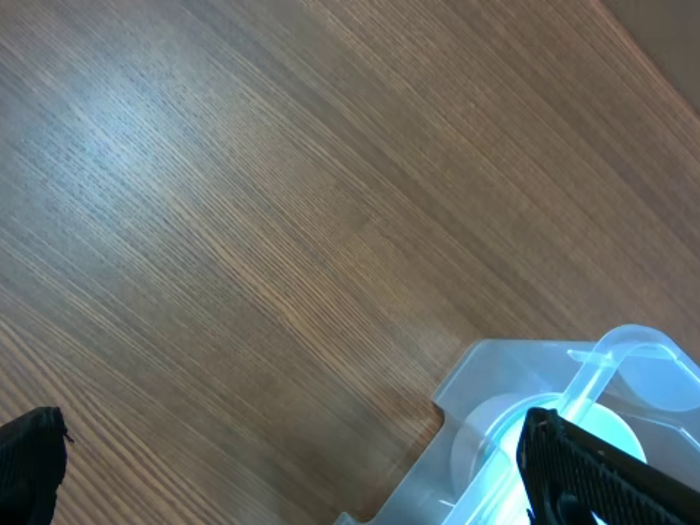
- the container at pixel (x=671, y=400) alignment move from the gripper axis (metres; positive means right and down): [0.212, 0.112]
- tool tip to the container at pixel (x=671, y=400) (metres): 0.274
